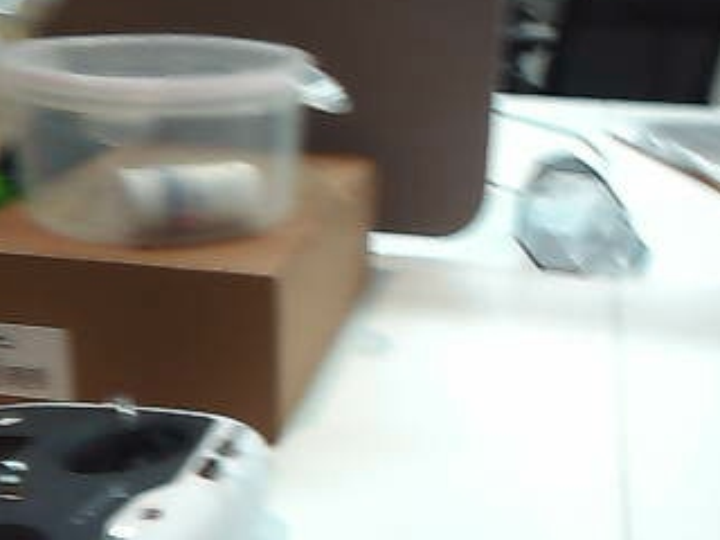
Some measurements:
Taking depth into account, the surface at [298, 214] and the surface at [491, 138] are 20.1 centimeters apart.
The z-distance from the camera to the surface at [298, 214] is 57.1 centimeters.
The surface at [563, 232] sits 74.1 centimeters from the camera.
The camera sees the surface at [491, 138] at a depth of 71.5 centimeters.
